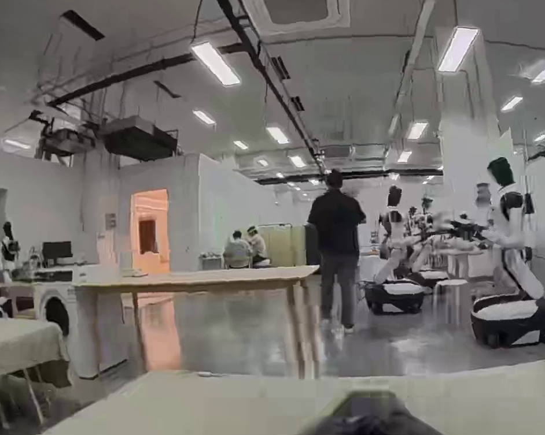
The distance from the camera to the spot at <485, 174> is 16.4 feet.
From the look of it, the spot at <207, 380> is 3.6 feet from the camera.
The camera is separated from the spot at <257, 312> by 15.8 feet.
From the viewpoint of this photo, the spot at <350, 374> is 6.8 feet away.
Measured point to point, the spot at <257, 312> and the spot at <464, 374> are 13.7 feet apart.
Given the spot at <464, 374> and the spot at <132, 282>, the farther one from the lens is the spot at <132, 282>.
The spot at <444, 163> has a depth from the camera of 17.7 feet.
